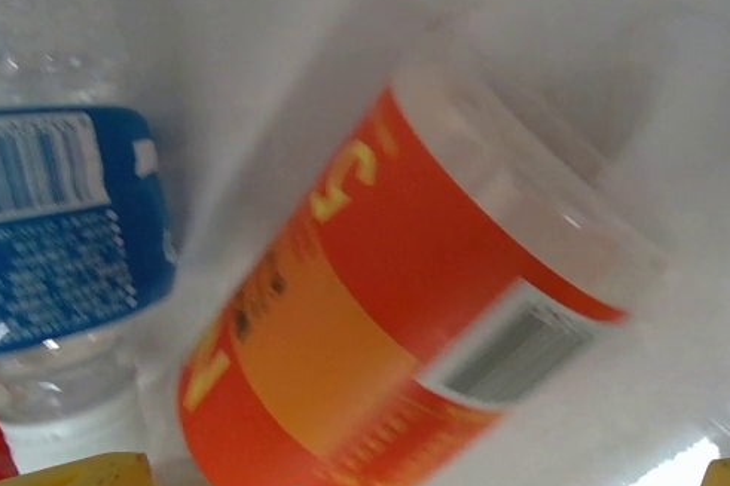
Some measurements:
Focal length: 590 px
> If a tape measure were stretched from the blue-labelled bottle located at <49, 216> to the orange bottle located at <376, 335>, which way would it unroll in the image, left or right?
right
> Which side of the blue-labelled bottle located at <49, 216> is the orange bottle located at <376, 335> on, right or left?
right
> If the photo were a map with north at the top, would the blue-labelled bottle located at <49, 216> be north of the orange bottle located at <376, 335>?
yes
